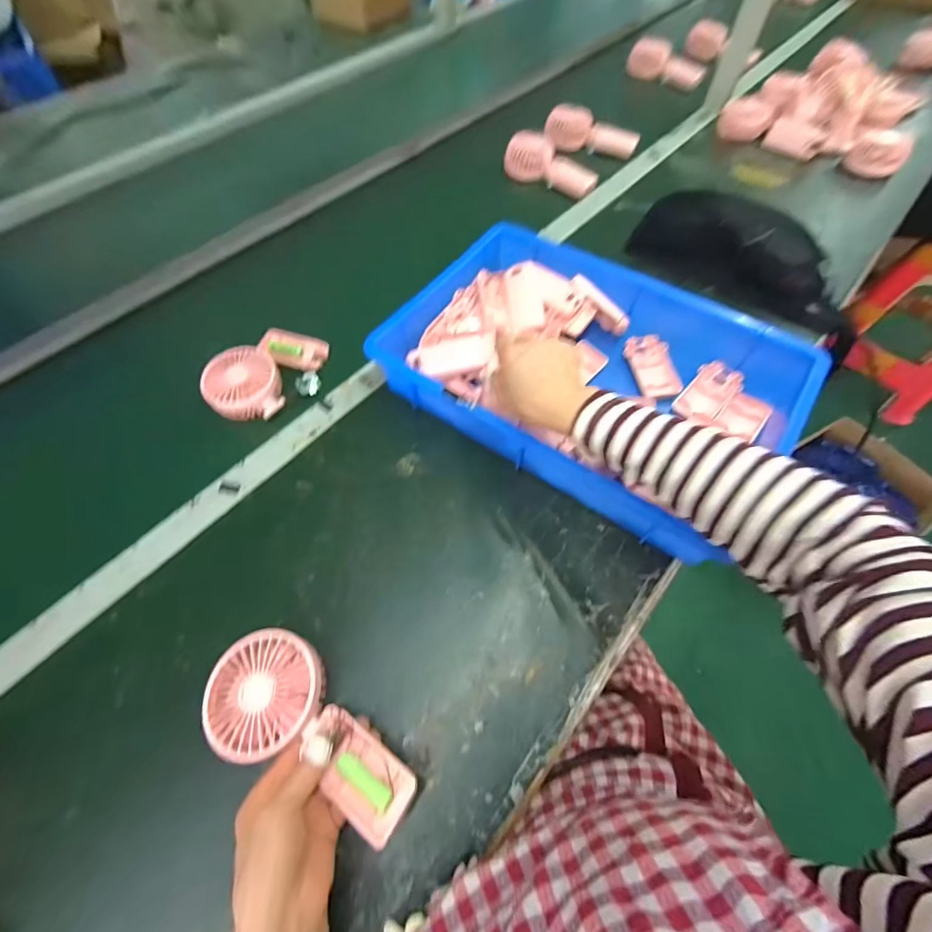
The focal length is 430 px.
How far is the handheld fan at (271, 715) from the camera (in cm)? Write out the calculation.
Endpoints: (211, 670), (417, 789)
Physical size ≈ 18.3 cm
Size in pixels = √((417 − 211)² + (789 − 670)²) = 238 px
Distance from the camera = focal length × physical size ÷ size in pixels = 430 × 18.3 ÷ 238 = 33.1 cm
